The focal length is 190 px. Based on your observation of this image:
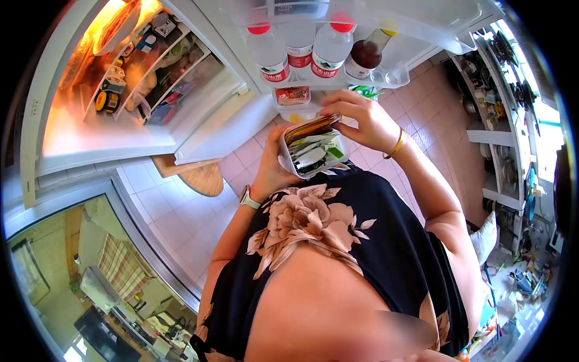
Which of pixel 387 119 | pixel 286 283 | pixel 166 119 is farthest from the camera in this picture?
pixel 166 119

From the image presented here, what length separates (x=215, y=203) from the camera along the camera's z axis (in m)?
1.132

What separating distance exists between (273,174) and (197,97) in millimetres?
618

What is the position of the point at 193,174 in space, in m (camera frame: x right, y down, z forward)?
(-0.602, -0.108, 1.073)

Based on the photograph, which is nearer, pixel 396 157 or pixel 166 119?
pixel 396 157

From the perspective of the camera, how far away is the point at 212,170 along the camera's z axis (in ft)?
4.347

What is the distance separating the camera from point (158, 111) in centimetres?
56.4

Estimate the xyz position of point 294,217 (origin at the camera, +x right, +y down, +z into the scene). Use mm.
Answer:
(10, 38, 272)

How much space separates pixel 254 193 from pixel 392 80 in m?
0.458

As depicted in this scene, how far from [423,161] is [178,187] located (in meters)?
1.045

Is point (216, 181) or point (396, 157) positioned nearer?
point (396, 157)

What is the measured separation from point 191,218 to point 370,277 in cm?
90.3

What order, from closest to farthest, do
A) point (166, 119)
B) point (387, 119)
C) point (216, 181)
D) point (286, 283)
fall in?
1. point (286, 283)
2. point (387, 119)
3. point (166, 119)
4. point (216, 181)

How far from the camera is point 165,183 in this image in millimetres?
805

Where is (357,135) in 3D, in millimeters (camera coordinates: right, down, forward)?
(118, -95, 285)

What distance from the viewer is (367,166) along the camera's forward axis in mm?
1402

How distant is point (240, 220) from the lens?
0.397 m

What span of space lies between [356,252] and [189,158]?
939 mm

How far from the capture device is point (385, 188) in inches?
10.39

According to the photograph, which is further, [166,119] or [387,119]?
[166,119]

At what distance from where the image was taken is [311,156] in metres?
0.336

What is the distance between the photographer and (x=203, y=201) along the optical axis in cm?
102.2

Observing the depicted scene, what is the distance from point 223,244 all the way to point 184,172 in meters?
0.804
